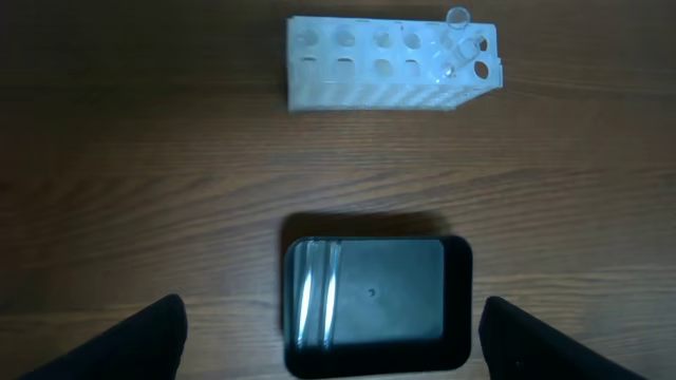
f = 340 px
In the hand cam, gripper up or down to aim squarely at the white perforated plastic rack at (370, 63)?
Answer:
Up, in the image.
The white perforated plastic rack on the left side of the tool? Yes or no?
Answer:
No
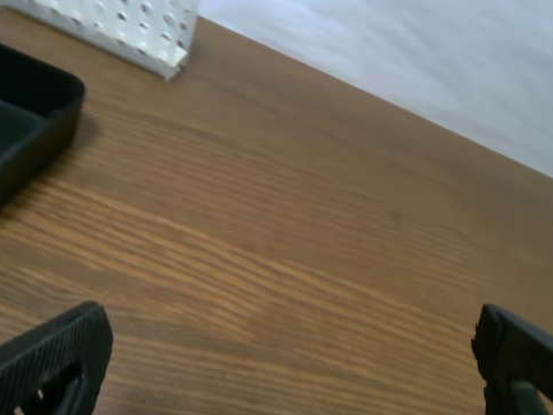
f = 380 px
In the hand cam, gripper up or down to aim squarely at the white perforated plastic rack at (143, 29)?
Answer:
Up, in the image.
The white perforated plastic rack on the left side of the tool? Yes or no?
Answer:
Yes
